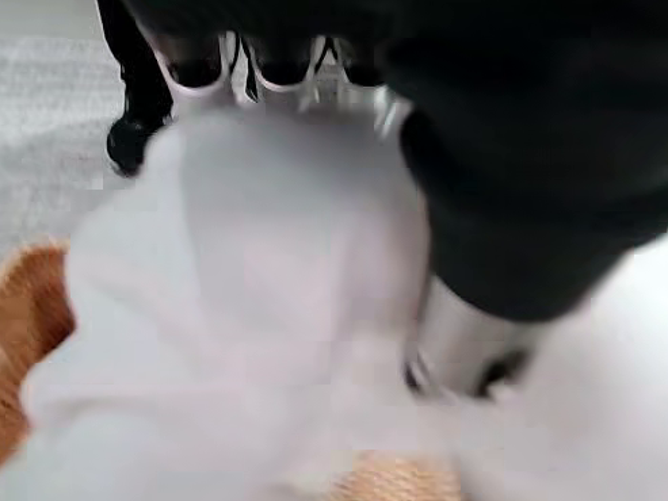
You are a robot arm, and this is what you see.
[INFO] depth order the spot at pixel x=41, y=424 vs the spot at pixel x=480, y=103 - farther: The spot at pixel x=41, y=424.
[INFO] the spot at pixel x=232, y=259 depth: 8.7 centimetres.
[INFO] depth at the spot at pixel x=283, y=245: 8.5 centimetres.
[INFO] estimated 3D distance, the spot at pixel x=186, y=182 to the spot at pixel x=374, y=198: 4.1 centimetres.
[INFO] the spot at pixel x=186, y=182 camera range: 9.3 centimetres.
